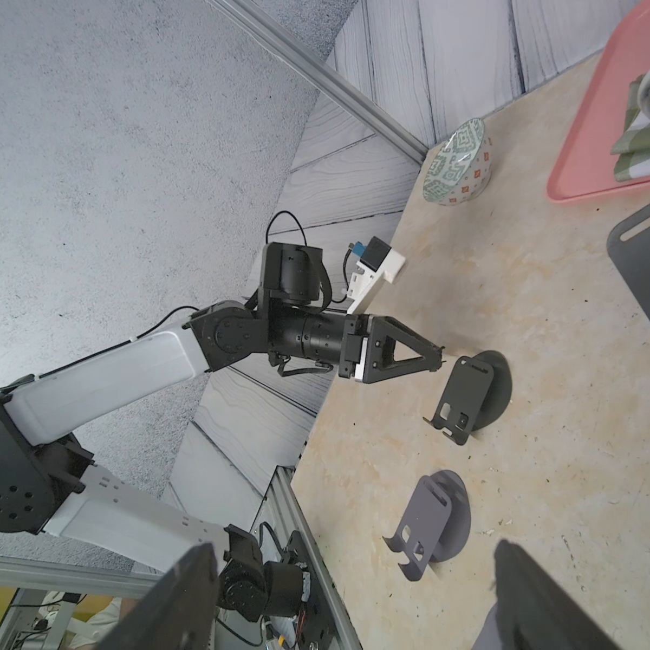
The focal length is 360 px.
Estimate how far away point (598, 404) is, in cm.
28.2
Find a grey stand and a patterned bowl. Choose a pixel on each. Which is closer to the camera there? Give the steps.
Grey stand: pixel (430, 535), depth ≈ 35.7 cm
Patterned bowl: pixel (459, 170), depth ≈ 48.9 cm
Comparison: 35.7 < 48.9
Closer: grey stand
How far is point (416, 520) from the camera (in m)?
0.380
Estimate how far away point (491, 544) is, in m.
0.317
